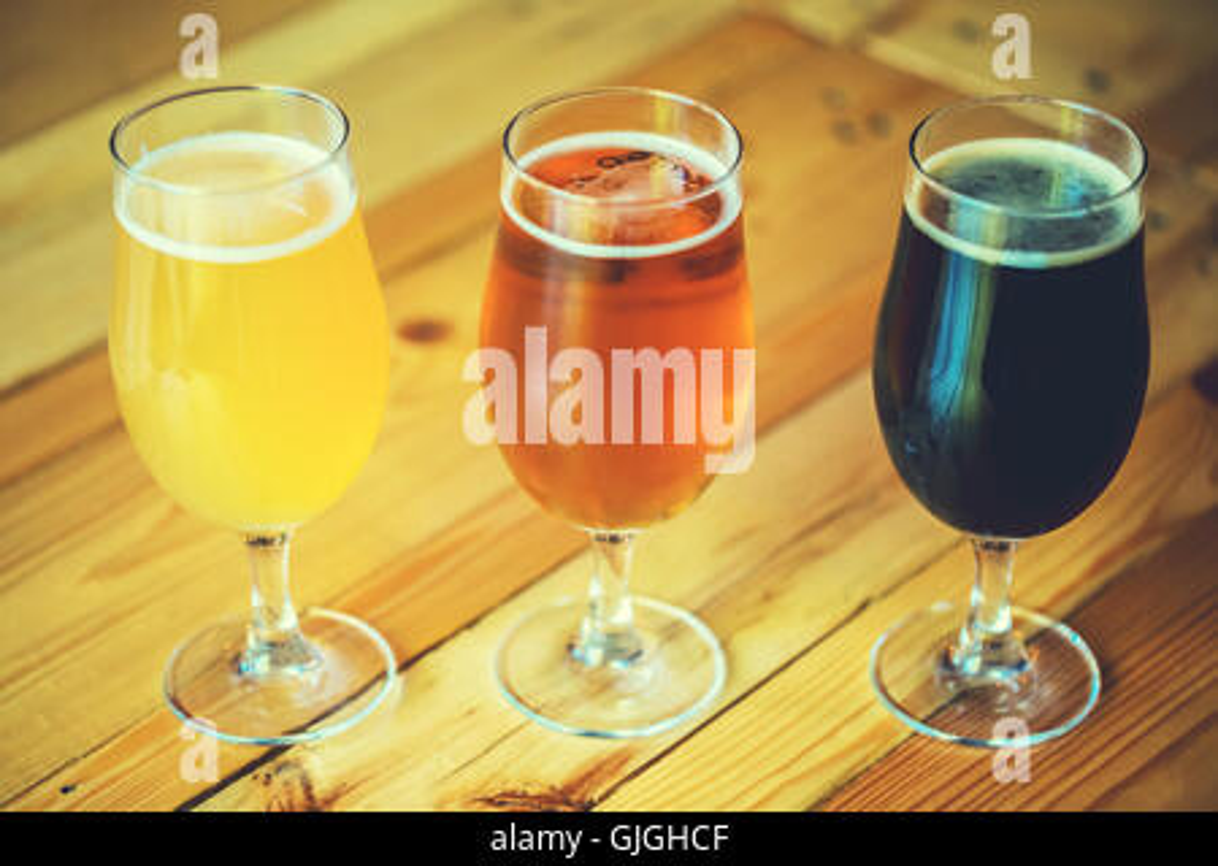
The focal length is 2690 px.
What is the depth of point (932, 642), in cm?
77.3
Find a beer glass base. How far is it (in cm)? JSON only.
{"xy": [986, 699], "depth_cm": 75.6}
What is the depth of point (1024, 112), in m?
0.72
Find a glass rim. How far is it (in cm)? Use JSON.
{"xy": [231, 90], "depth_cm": 71.5}
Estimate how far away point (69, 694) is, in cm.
74.8
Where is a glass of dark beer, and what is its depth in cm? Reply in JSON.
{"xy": [1008, 391], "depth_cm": 69.2}
